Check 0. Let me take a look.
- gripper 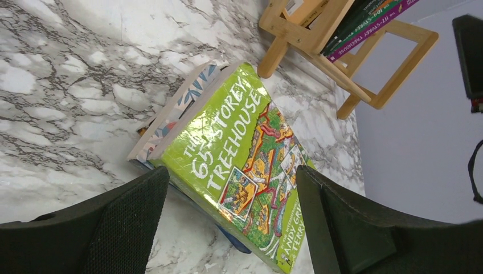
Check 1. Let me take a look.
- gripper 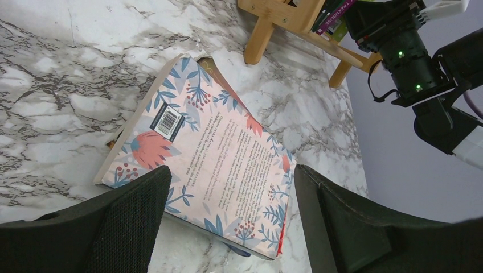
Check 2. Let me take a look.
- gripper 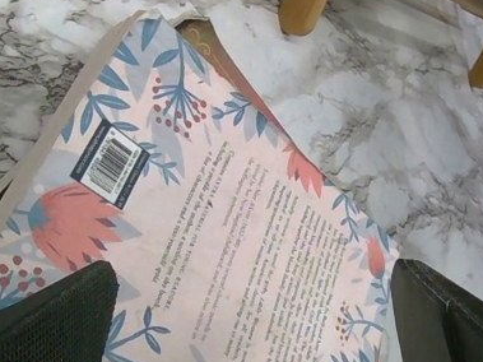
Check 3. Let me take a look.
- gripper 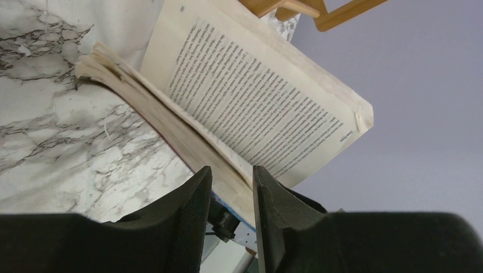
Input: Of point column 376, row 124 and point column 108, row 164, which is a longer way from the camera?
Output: point column 376, row 124
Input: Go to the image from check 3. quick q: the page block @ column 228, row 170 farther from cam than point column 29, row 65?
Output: No
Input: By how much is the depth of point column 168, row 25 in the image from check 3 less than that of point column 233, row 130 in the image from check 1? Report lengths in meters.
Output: 0.043
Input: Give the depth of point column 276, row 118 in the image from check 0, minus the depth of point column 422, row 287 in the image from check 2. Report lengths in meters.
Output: 0.156
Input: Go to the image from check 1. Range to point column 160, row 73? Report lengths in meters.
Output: 0.223
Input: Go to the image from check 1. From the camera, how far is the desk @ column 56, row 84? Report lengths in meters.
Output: 0.207
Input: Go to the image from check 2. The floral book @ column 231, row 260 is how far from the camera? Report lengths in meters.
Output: 0.237
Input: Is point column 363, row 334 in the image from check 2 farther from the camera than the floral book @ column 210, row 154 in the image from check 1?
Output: Yes
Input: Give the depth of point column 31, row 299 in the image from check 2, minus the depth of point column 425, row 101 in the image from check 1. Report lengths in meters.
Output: -0.251
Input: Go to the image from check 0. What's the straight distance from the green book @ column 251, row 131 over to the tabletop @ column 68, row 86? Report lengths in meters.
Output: 0.171
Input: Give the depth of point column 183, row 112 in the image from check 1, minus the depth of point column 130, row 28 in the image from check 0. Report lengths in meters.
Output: -0.054
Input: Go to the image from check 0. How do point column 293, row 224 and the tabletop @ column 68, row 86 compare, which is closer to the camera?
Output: tabletop @ column 68, row 86
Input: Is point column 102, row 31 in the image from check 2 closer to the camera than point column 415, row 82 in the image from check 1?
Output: Yes
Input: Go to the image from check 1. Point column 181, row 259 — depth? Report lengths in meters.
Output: 0.263
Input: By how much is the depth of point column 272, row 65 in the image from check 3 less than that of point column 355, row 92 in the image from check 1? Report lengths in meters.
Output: 0.579
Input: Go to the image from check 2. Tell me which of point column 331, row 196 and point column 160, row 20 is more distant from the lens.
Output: point column 331, row 196
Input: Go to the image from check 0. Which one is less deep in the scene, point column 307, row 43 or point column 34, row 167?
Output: point column 34, row 167
